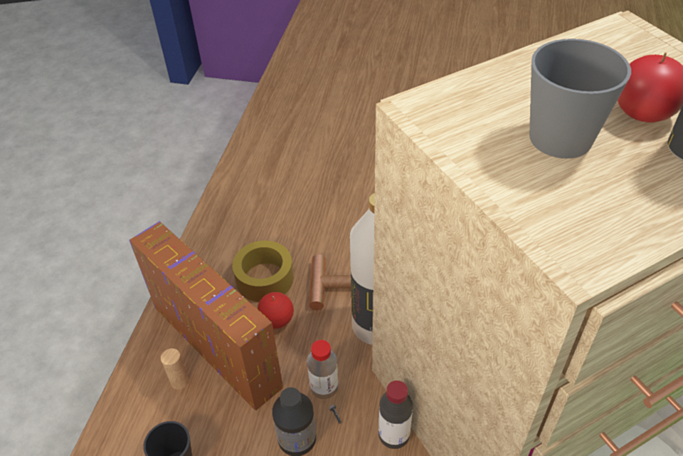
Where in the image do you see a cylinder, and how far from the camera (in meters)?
(175, 368), 1.079 meters

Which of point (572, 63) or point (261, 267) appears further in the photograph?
point (261, 267)

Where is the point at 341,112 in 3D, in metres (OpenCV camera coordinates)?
(0.001, -0.277, 1.619)

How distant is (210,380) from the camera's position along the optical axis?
1134 mm

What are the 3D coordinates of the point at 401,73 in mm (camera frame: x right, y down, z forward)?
(153, -394, 1723)

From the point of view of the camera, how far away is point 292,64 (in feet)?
5.779

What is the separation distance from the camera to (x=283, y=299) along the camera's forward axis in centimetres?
117.5

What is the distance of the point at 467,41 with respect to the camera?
1.813m

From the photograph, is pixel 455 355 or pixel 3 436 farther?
pixel 3 436

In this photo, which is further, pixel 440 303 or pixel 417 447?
pixel 417 447

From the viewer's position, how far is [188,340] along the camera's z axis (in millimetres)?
1176

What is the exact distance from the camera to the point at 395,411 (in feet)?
3.175

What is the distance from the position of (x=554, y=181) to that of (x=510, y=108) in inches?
4.57

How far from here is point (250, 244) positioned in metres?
1.274

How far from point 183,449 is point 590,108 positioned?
30.49 inches

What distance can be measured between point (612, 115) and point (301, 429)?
0.599 meters

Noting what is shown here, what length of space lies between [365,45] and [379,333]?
3.342 feet

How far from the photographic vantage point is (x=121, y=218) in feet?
7.704
